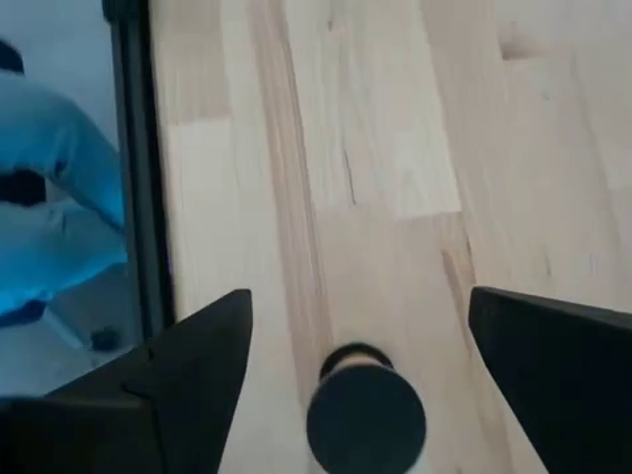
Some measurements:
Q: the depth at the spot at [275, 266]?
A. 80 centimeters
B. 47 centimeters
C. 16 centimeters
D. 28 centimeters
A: D
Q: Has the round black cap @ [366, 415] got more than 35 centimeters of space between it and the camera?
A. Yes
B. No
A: B
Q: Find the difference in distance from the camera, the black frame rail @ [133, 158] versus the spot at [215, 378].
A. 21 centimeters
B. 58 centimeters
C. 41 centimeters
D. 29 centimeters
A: A
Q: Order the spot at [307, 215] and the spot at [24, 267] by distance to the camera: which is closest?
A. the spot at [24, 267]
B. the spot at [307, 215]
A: B
